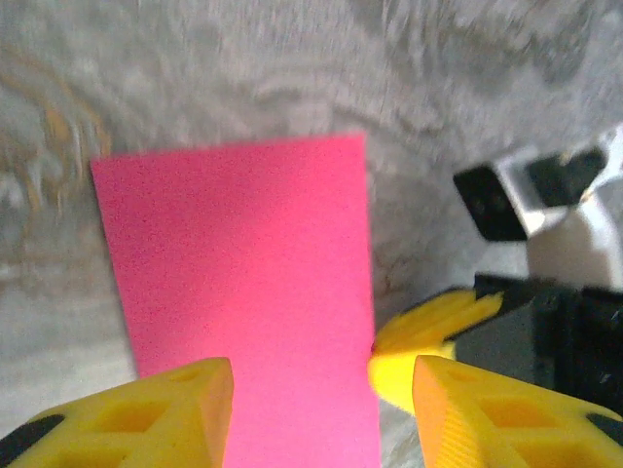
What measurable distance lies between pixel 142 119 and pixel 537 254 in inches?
7.14

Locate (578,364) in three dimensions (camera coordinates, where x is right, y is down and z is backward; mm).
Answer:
(105, 52, -151)

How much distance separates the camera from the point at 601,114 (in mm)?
364

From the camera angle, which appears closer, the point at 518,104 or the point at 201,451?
the point at 201,451

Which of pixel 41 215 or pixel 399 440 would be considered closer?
pixel 41 215

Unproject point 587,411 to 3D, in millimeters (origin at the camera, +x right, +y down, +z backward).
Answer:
(46, 30, -64)

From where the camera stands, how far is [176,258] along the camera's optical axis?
0.450 feet

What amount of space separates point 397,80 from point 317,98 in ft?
0.173

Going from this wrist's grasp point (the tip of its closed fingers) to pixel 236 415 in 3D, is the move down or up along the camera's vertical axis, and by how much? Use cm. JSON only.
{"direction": "down", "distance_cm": 4.1}

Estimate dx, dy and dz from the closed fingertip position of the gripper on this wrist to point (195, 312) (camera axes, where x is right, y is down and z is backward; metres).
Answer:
(-0.047, -0.006, -0.051)

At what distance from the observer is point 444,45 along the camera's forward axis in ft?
0.695

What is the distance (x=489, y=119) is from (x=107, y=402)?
257 millimetres

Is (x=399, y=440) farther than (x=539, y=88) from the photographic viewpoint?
No

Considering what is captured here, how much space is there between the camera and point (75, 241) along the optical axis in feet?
0.385

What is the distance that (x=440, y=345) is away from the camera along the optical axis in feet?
0.477

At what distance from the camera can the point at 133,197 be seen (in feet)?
0.413

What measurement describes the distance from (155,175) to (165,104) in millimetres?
24

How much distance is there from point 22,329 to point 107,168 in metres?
0.054

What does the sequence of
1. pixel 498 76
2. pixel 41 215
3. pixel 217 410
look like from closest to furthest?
pixel 217 410, pixel 41 215, pixel 498 76

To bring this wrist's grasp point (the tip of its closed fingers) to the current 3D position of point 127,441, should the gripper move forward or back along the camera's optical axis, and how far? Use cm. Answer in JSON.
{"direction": "back", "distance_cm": 3.5}

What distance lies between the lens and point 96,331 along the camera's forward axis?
124 mm

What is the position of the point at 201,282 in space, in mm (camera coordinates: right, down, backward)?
(-43, 18, -144)

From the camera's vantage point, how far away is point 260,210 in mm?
156

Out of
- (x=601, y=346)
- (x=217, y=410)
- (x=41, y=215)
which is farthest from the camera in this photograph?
(x=601, y=346)

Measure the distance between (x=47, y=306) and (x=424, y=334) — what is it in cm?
13.8

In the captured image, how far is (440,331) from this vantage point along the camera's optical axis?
0.159 meters

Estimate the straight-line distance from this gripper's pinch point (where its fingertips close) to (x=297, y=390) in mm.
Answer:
89
